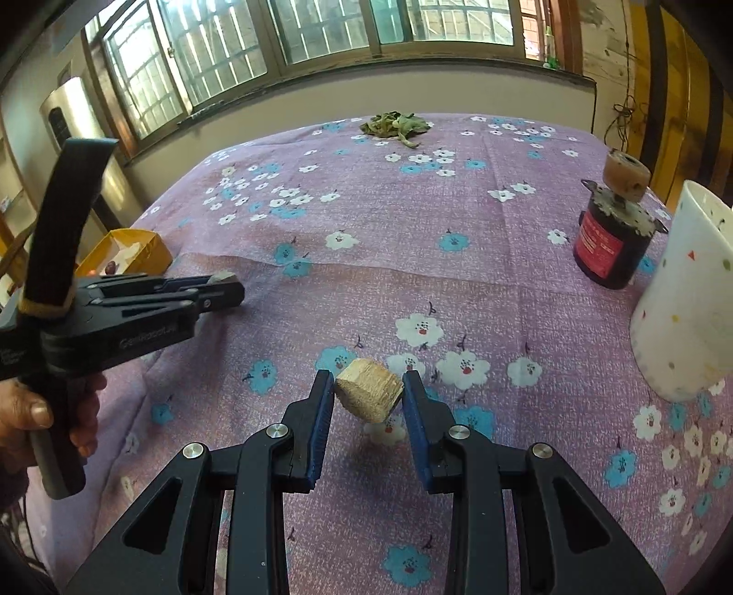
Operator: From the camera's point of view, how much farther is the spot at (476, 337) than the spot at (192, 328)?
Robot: 2.7 centimetres
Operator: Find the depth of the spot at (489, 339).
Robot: 14.6 centimetres
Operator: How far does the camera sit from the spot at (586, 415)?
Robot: 10.4 centimetres
